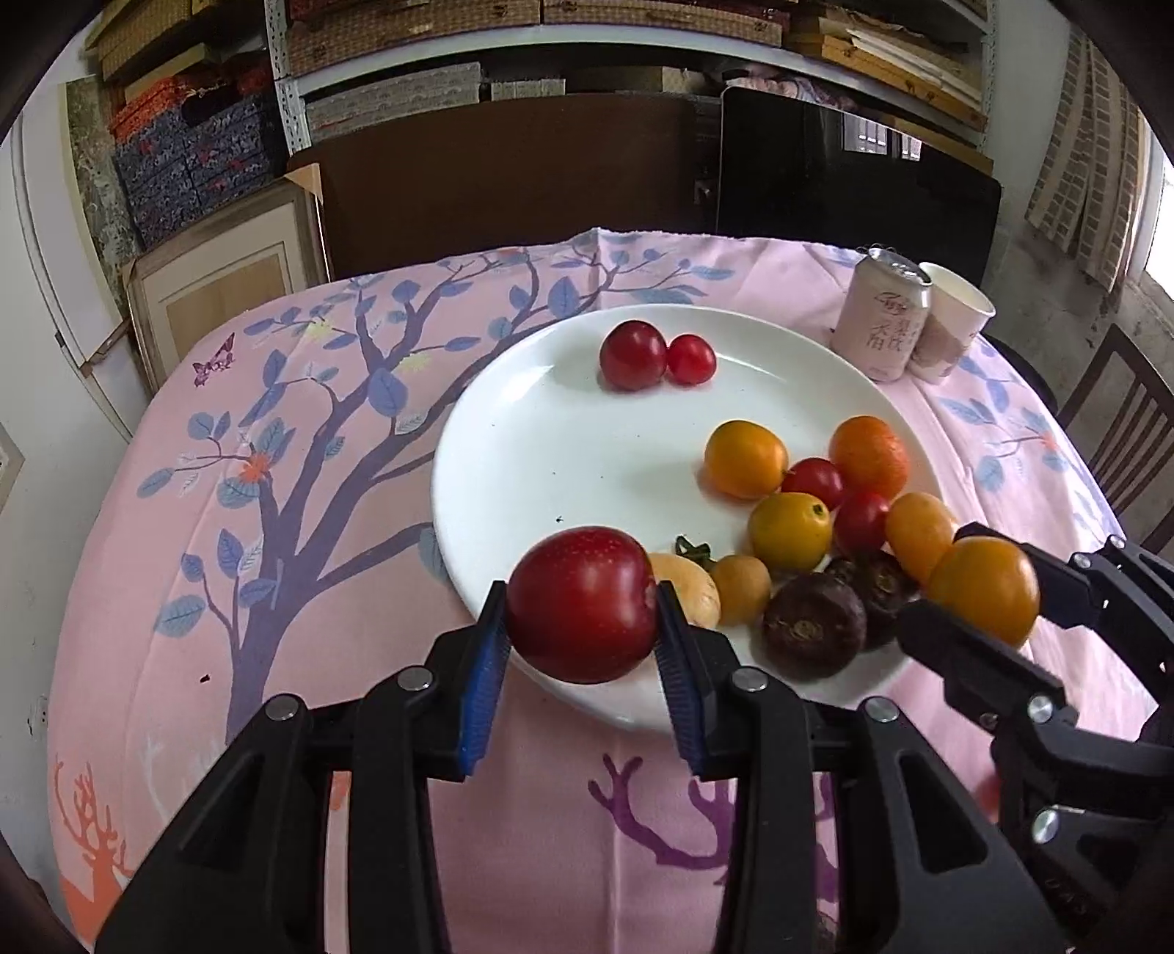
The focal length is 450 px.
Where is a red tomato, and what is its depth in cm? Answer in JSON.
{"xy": [580, 594], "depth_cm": 9.5}
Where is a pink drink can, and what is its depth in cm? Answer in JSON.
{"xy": [886, 306], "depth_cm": 24.0}
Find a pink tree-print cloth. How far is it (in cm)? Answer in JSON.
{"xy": [263, 551], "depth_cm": 20.3}
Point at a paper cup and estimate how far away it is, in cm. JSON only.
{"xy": [935, 343], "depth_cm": 25.8}
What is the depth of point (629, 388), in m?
0.257
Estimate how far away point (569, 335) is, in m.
0.262
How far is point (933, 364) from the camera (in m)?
0.271
